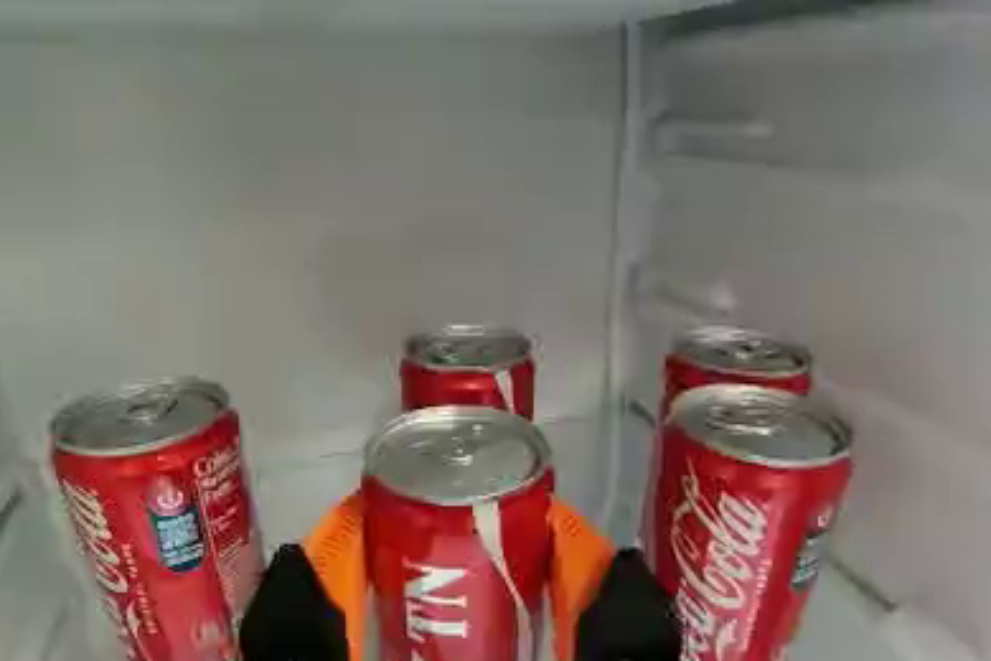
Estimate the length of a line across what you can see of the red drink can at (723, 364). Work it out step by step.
Actual size ≈ 5.8 cm
Edge pixels: (664, 375), (807, 350)
Size in pixels = √((807 − 664)² + (375 − 350)²) = 145 px
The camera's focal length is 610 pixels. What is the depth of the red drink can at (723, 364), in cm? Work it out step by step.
Depth = focal length × actual size ÷ size in pixels = 610 × 5.8 ÷ 145 = 24.4 cm
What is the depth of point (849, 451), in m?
0.179
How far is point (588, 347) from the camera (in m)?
0.417
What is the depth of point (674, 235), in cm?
35.5
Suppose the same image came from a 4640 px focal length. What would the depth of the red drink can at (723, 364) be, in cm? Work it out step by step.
Depth = focal length × actual size ÷ size in pixels = 4640 × 5.8 ÷ 145 = 185.6 cm
